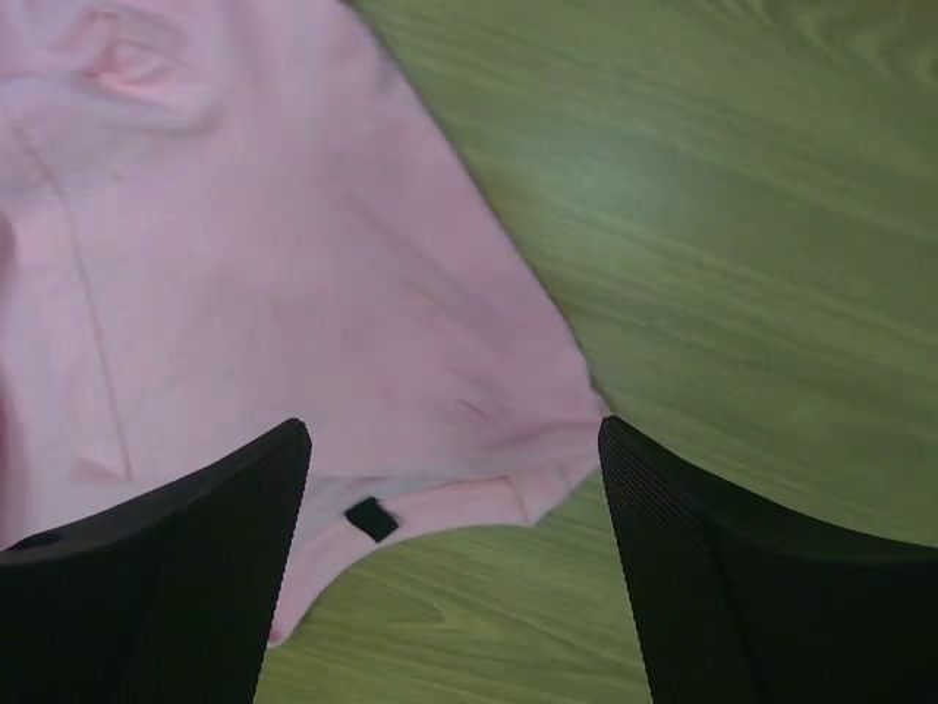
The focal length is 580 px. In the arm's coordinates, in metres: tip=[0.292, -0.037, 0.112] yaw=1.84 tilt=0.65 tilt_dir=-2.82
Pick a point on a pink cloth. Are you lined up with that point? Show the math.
Pink cloth: pixel (249, 241)
Spot straight below the gripper: (469, 351)
Gap right in the picture ≈ -0.087 m
Gap up in the picture ≈ 0.047 m
Picture right, in the arm's axes = (cos(yaw), sin(yaw)) = (cos(1.84), sin(1.84)) = (-0.266, 0.964)
Picture up, in the arm's axes = (-sin(yaw), cos(yaw)) = (-0.964, -0.266)
Move = gap right · picture right + gap up · picture up = -0.087 · (-0.266, 0.964) + 0.047 · (-0.964, -0.266) = (-0.022, -0.096) m
Target = tip + move = (0.292, -0.037) + (-0.022, -0.096) = (0.270, -0.133) m
Length of the move = √((-0.022)² + (-0.096)²) = 0.098 m
Lined up (within 0.02 m)? 0.098 ≥ 0.02, so no
